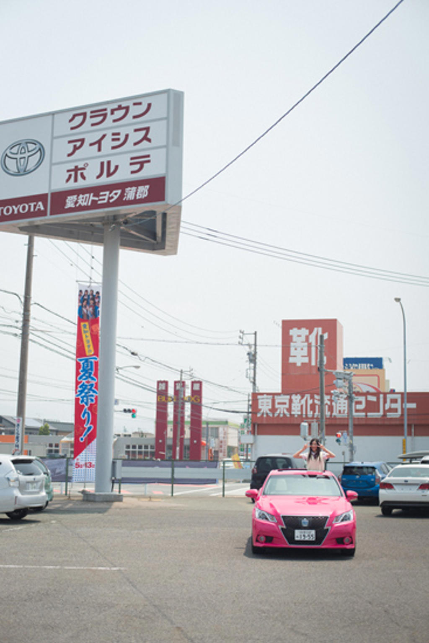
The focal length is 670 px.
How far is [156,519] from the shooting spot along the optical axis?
53.9 feet

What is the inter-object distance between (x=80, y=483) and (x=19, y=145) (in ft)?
63.0

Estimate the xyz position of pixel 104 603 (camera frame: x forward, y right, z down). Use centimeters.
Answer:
(712, -116, 299)

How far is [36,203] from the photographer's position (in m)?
22.2

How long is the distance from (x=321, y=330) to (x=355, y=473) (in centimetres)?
3740

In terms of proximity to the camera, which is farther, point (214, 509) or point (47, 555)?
point (214, 509)

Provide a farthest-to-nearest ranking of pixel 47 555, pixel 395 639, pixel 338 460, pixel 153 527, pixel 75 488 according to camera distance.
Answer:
pixel 338 460, pixel 75 488, pixel 153 527, pixel 47 555, pixel 395 639

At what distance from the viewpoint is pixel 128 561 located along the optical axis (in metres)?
9.88

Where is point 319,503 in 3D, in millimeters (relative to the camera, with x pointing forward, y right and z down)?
(10789, 1690, 2912)

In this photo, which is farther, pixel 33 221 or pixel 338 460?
pixel 338 460

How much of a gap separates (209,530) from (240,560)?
13.4 feet

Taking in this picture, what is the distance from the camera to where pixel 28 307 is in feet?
87.2

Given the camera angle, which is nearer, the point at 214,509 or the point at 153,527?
the point at 153,527

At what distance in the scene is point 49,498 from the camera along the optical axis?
19.3m

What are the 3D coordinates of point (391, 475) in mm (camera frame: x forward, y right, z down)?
(18484, 4851, 4218)

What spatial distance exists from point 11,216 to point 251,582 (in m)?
17.3

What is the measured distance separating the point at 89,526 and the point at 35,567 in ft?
17.7

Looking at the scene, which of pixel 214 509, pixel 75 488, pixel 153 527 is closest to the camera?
pixel 153 527

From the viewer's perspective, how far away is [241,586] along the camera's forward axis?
8.14 metres

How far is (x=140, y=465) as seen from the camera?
36344 millimetres

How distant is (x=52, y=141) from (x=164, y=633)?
19.3 m

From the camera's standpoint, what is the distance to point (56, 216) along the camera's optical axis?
854 inches

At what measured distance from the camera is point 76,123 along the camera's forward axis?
22.3m
